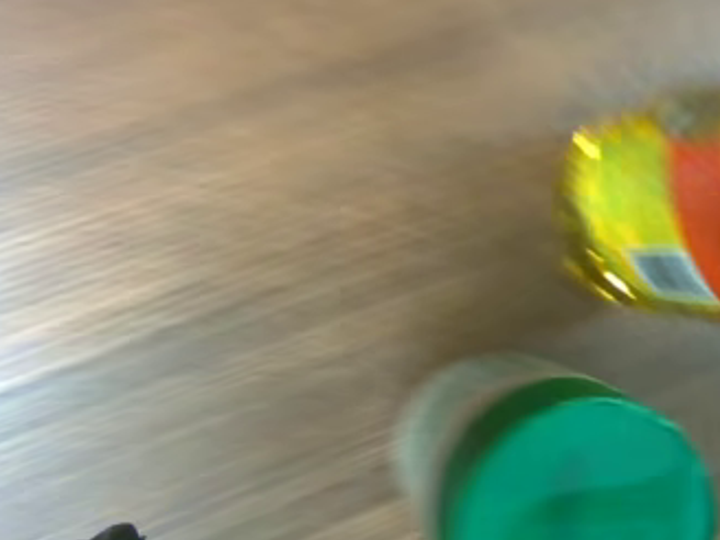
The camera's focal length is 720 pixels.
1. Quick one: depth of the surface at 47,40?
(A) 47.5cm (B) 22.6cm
(B)
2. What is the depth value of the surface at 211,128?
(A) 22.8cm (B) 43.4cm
(A)
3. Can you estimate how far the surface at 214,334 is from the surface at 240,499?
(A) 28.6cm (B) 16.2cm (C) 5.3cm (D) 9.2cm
(C)
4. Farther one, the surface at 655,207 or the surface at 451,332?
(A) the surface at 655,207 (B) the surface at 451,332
(B)
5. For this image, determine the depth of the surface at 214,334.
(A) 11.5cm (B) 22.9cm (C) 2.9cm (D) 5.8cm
(B)
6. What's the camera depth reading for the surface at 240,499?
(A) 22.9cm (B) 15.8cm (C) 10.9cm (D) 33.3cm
(A)
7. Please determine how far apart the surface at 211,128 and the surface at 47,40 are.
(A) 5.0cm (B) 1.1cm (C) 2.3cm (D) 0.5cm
(A)
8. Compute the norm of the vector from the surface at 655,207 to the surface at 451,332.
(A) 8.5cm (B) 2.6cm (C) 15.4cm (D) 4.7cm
(A)
